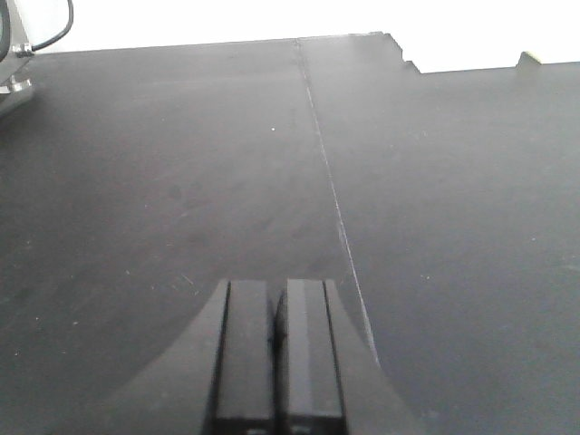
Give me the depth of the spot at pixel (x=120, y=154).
roughly 473 millimeters

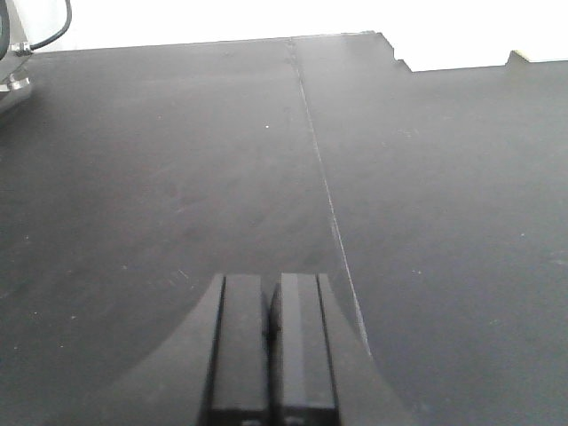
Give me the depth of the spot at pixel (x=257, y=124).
roughly 508 millimeters

